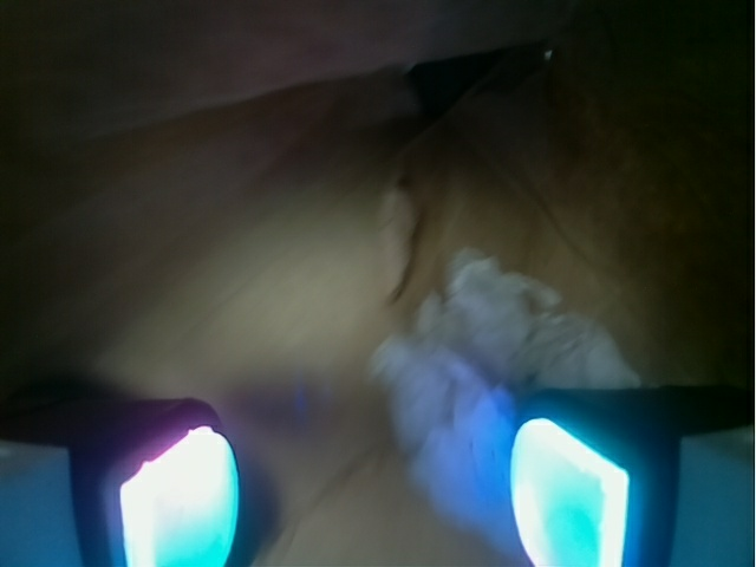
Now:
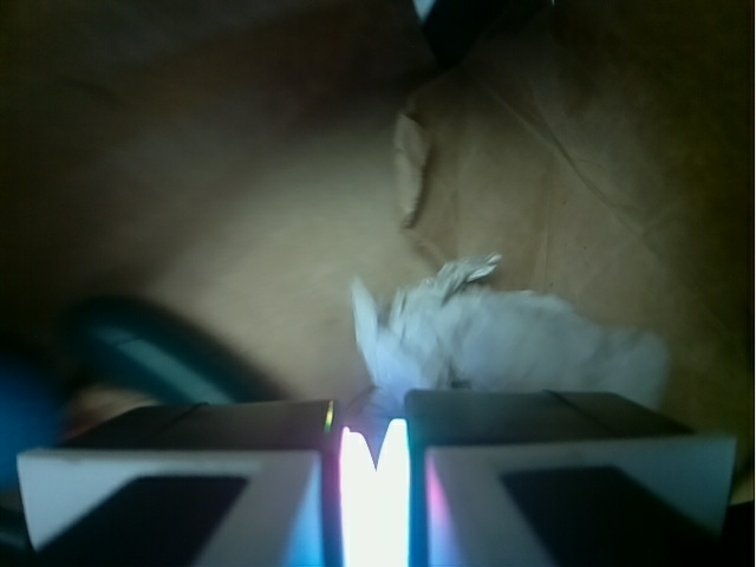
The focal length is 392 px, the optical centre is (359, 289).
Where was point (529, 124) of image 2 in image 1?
[515, 183]
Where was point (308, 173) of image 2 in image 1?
[284, 228]
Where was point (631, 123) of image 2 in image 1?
[616, 188]
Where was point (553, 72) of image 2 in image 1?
[542, 134]
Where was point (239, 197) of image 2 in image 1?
[208, 256]
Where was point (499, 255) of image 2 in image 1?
moved
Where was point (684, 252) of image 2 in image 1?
[658, 311]
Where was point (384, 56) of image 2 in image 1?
[366, 104]
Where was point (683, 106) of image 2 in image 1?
[670, 178]
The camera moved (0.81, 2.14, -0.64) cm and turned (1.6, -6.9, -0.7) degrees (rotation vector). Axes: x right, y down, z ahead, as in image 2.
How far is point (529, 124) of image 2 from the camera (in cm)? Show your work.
Match in image 1: (515, 183)
Lens distortion: small
Corrected for the turn = (515, 183) rotated by (-1.6, 6.9, 0.7) degrees = (573, 191)
Parallax in y = 191 - 124 = 67 px
Pixels from centre = 191 - 289 = -98 px
Depth = (focal length × move down - pixels from centre × move ahead) / parallax = (392 × 2.14 - (-98) × (-0.64)) / 67 = (838.88 - 62.72) / 67 = 776.16 / 67 = 11.6 cm
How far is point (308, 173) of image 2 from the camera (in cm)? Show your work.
Match in image 1: (284, 228)
Lens distortion: small
Corrected for the turn = (284, 228) rotated by (-1.6, 6.9, 0.7) degrees = (333, 239)
Parallax in y = 239 - 173 = 66 px
Pixels from centre = 239 - 289 = -50 px
Depth = (focal length × move down - pixels from centre × move ahead) / parallax = (392 × 2.14 - (-50) × (-0.64)) / 66 = (838.88 - 32) / 66 = 806.88 / 66 = 12.2 cm
